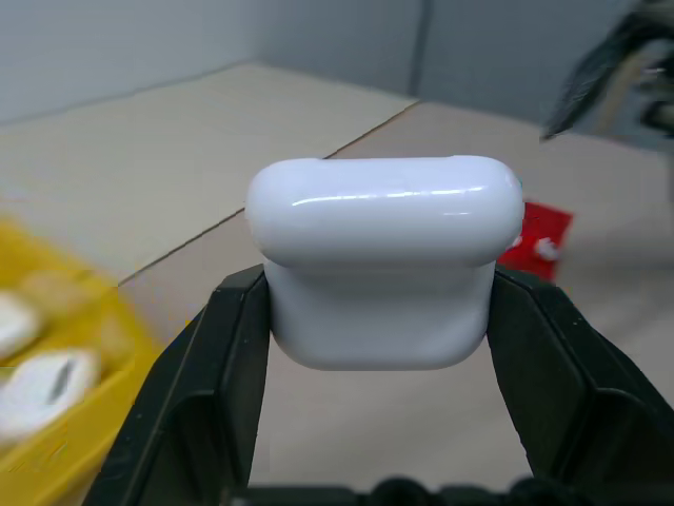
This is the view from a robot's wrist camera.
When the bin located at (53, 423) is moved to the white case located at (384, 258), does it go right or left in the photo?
right
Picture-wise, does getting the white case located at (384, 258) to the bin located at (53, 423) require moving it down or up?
down
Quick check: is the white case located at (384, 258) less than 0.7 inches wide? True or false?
false
